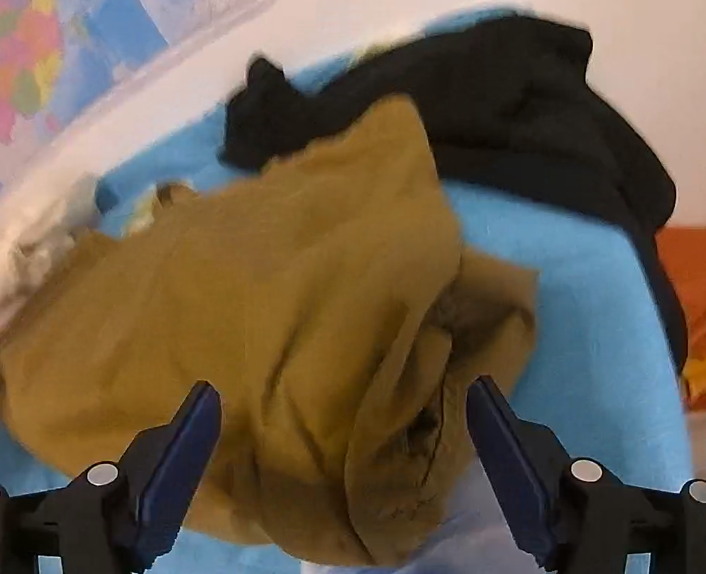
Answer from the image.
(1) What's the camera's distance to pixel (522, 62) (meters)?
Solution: 0.277
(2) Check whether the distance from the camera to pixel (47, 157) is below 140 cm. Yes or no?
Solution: Yes
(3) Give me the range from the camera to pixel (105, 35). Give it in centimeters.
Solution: 43.7
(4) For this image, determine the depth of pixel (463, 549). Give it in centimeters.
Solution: 12.9
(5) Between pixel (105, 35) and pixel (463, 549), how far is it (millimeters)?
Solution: 637
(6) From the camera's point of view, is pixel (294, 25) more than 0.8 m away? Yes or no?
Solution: No
